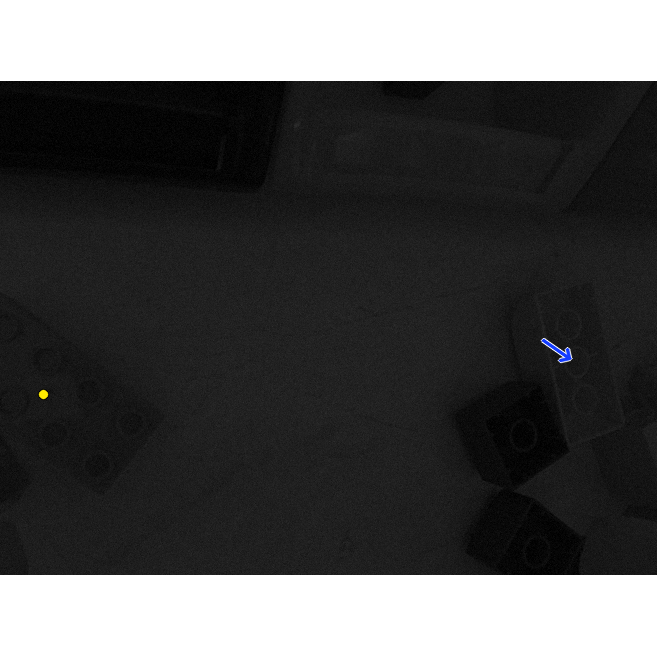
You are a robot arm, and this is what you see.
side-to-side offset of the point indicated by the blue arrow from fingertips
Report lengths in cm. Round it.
11cm to the right
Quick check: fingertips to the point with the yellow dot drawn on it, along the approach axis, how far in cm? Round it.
about 8cm
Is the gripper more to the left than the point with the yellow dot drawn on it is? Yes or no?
no
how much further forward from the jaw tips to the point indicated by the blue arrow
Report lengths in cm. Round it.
about 14cm
